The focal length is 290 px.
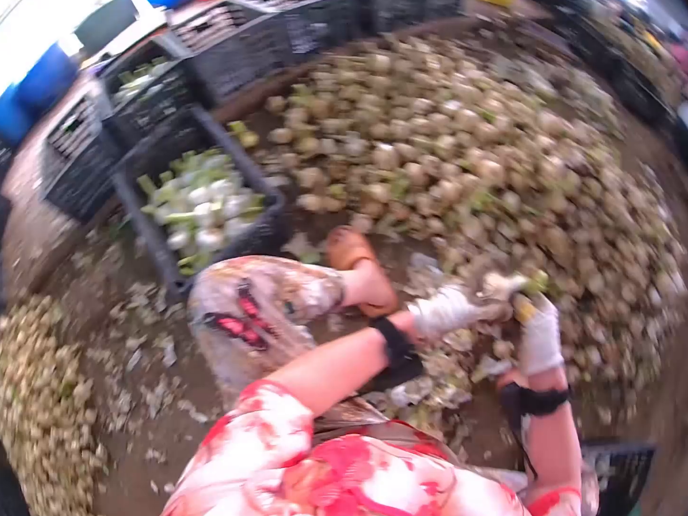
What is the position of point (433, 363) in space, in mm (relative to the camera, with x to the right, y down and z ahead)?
(207, 239, 616)

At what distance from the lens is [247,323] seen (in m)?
0.346

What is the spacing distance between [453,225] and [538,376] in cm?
51.7

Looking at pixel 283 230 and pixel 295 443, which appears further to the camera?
pixel 283 230

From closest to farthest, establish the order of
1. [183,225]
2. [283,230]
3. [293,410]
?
1. [293,410]
2. [183,225]
3. [283,230]

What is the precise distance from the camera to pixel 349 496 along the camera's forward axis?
16.6cm

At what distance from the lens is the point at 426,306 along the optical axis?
33.4 cm

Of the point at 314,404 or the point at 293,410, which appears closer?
the point at 293,410

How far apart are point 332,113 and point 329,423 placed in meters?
0.854

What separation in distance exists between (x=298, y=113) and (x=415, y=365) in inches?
32.23

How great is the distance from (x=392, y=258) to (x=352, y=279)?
0.808ft

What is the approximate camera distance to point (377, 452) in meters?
0.219

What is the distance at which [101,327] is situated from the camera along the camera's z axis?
74.5cm

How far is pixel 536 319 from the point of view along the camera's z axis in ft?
0.987

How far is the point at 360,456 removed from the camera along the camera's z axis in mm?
209

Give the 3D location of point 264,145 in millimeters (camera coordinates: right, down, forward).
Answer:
(-259, -377, 903)

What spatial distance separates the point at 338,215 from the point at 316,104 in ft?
1.286

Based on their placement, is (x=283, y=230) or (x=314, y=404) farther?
(x=283, y=230)

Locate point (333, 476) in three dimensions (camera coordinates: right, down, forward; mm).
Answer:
(-5, 170, 182)

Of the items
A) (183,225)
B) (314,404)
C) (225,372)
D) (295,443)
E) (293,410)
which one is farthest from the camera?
(183,225)

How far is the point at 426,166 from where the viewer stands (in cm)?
69.3

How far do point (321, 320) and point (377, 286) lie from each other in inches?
7.23

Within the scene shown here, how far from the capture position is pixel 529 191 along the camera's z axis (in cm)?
58.1
